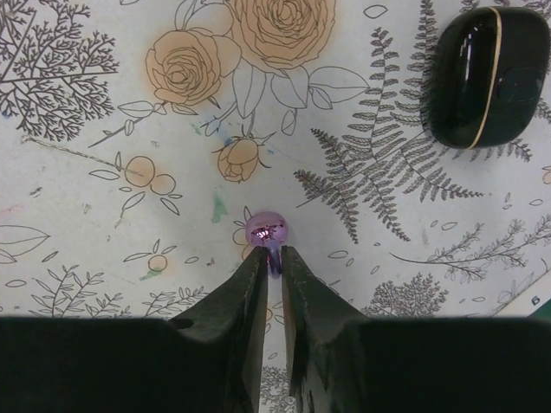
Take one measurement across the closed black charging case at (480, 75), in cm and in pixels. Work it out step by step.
Actual size ≈ 4.3 cm
Opposite edges: (432, 66), (542, 88)
Size in pixels = √((542 - 432)² + (88 - 66)²) = 112 px
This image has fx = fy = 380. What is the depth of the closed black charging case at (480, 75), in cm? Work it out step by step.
Depth = focal length · actual size / size in pixels = 380 · 4.3 / 112 = 14.6 cm
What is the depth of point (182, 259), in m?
0.17
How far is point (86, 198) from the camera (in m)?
0.15
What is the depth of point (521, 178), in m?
0.19
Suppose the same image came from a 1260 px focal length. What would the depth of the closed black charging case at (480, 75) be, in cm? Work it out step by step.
Depth = focal length · actual size / size in pixels = 1260 · 4.3 / 112 = 48.4 cm
